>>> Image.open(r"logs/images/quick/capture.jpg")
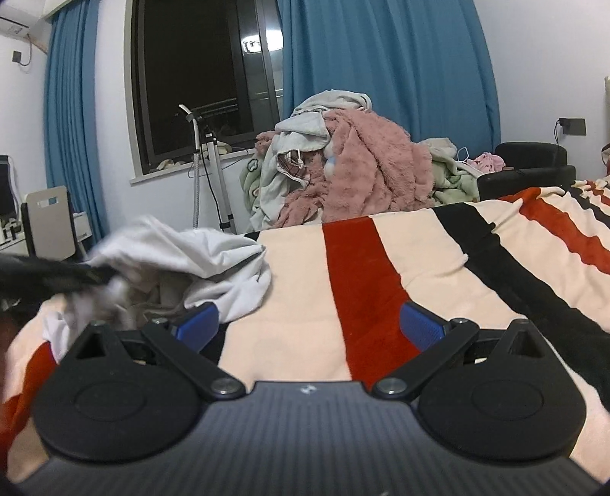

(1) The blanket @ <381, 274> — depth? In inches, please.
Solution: 13.9 inches
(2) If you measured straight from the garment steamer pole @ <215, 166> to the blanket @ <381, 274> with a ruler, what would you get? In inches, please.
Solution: 43.5 inches
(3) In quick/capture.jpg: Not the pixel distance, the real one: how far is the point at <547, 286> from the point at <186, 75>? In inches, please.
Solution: 79.3 inches
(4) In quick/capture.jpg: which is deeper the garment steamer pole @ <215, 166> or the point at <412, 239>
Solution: The garment steamer pole @ <215, 166>
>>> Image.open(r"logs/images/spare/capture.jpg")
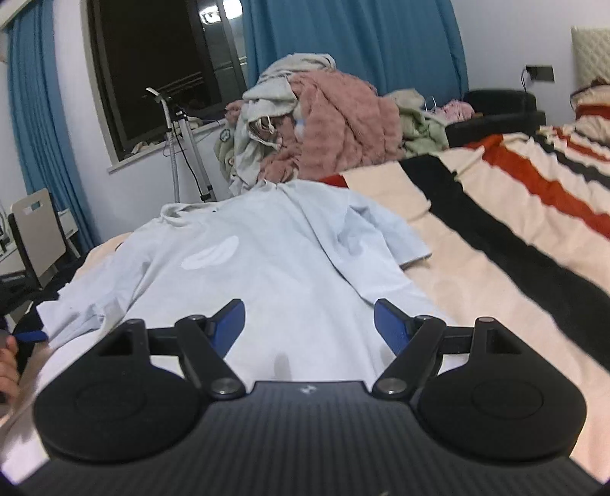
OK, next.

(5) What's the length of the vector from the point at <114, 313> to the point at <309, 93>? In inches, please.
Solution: 39.0 inches
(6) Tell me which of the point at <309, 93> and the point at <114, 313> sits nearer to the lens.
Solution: The point at <114, 313>
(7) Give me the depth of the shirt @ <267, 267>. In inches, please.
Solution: 14.0 inches
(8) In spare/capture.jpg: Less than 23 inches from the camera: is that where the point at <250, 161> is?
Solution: No
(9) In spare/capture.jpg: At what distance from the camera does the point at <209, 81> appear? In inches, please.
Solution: 58.4 inches
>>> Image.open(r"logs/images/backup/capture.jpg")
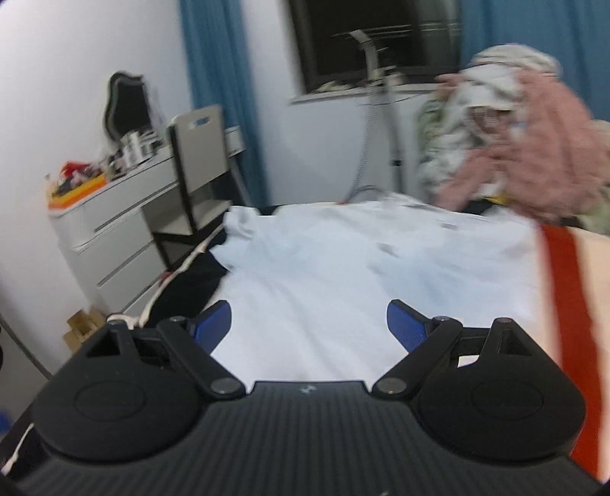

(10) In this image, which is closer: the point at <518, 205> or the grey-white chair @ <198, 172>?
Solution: The point at <518, 205>
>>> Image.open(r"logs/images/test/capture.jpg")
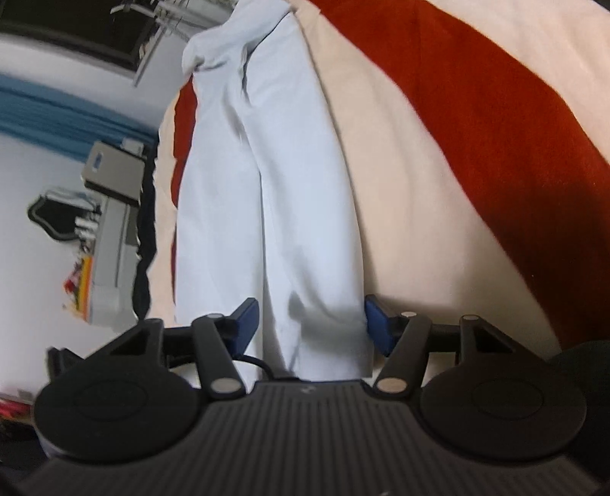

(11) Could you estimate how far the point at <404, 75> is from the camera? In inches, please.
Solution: 6.4 inches
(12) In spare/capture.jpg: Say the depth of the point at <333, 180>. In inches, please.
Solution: 21.7 inches
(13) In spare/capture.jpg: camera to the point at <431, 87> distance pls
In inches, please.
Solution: 58.8 inches
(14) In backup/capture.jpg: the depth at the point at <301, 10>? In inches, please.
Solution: 51.4 inches
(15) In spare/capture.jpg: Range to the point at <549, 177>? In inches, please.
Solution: 14.9 inches
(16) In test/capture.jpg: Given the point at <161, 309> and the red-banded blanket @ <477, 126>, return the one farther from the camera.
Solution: The point at <161, 309>
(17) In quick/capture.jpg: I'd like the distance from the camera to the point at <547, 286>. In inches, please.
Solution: 10.1 inches
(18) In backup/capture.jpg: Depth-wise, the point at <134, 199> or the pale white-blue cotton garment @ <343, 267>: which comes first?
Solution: The pale white-blue cotton garment @ <343, 267>
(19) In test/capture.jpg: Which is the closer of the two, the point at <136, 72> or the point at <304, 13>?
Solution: The point at <304, 13>
